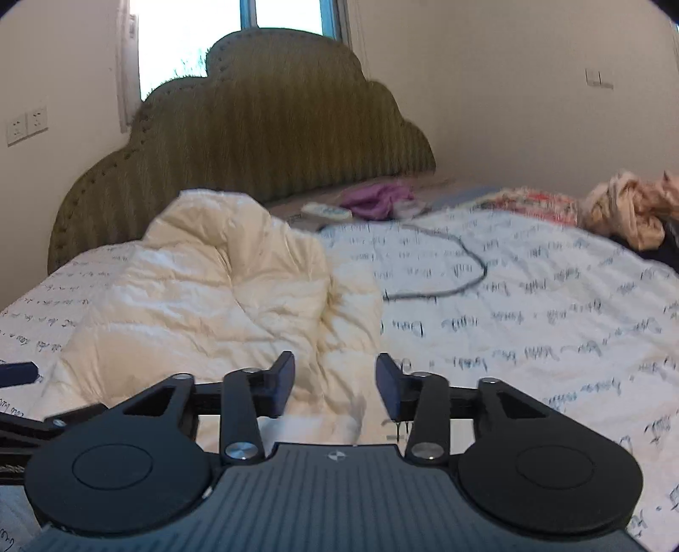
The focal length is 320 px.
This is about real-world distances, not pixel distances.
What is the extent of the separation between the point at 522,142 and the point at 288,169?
4.540ft

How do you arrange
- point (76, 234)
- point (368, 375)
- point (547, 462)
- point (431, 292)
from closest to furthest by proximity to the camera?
point (547, 462), point (368, 375), point (431, 292), point (76, 234)

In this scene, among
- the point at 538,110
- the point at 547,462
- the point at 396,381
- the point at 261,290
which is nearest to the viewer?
the point at 547,462

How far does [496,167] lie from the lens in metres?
1.710

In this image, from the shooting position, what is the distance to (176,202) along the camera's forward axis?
31.6 cm

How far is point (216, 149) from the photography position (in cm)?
103.7

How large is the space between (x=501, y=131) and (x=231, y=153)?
1.563 m

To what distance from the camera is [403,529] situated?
3.7cm

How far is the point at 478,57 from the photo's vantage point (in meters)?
1.476

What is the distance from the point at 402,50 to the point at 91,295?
2025 mm

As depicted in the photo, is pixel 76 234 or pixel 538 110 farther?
pixel 538 110

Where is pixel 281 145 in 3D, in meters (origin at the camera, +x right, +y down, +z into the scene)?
(-0.234, -0.577, 1.216)

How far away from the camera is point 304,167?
132.4cm

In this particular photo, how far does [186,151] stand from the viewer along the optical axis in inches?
37.95

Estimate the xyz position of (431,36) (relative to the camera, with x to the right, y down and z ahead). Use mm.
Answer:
(651, -1708, 1615)

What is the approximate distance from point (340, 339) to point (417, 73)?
6.898ft

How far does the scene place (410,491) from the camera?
0.150 ft

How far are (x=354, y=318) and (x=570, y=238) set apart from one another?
1.424 feet

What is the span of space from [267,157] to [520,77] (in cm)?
155.6

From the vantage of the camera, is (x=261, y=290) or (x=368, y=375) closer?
(x=368, y=375)

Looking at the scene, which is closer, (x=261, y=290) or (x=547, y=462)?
(x=547, y=462)

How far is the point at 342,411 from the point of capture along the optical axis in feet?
0.562

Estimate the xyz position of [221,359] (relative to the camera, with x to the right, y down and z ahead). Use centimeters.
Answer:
(-7.3, 4.7, 18.7)
